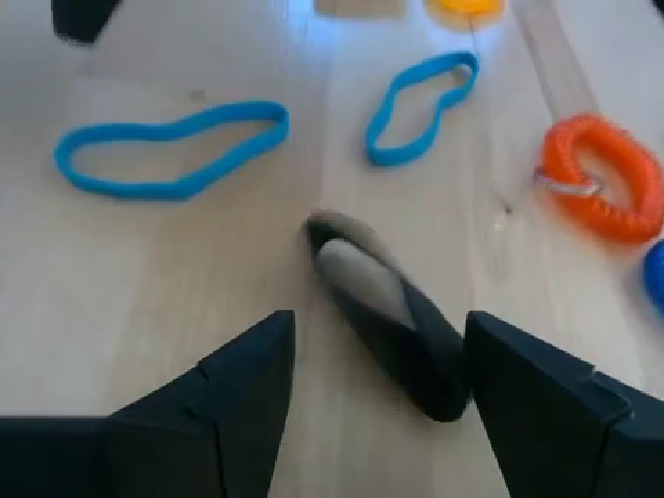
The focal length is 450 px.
What distance separates pixel [89, 123] from the camera?
A: 74.1 centimeters B: 15.6 centimeters C: 34.0 centimeters
B
Tell me the distance from the viewpoint to the black clip seen at [383, 311].
A: 10.5 centimeters B: 7.5 centimeters C: 5.3 centimeters
A
Depth estimate for pixel [555, 224], please.
A: 15.1 centimeters B: 7.7 centimeters
A
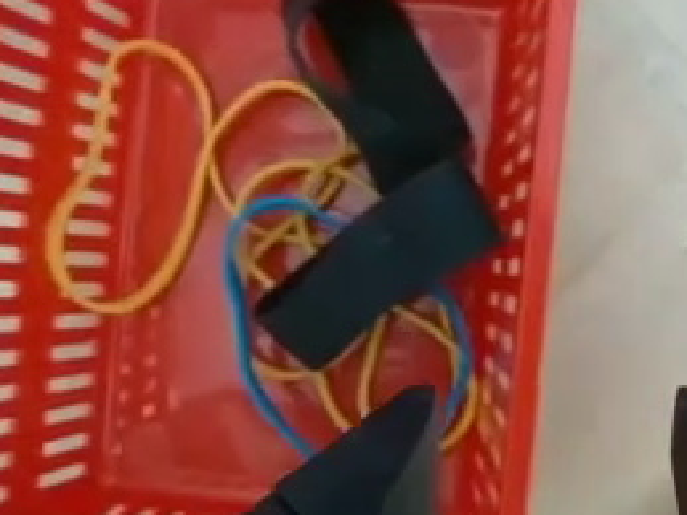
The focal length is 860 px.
What distance separates pixel [266, 367] from the camera?
A: 35.2 centimeters B: 20.5 centimeters
B
Tell me the distance from the viewpoint to pixel [590, 11].
A: 39.4 centimeters B: 19.7 centimeters
B
Depth estimate for pixel [112, 468], please.
A: 21.4 centimeters B: 4.6 centimeters C: 9.9 centimeters D: 2.1 centimeters
A
